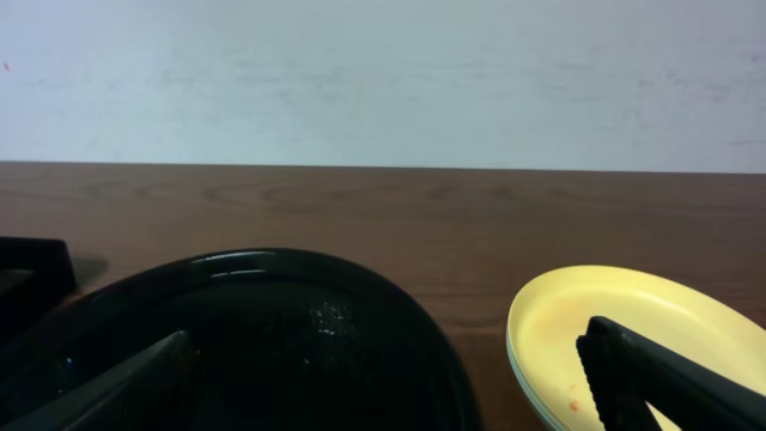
Prompt: Is the yellow plate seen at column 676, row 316 less than 60 cm away from the gripper tips or not?
A) Yes
B) No
Response: A) Yes

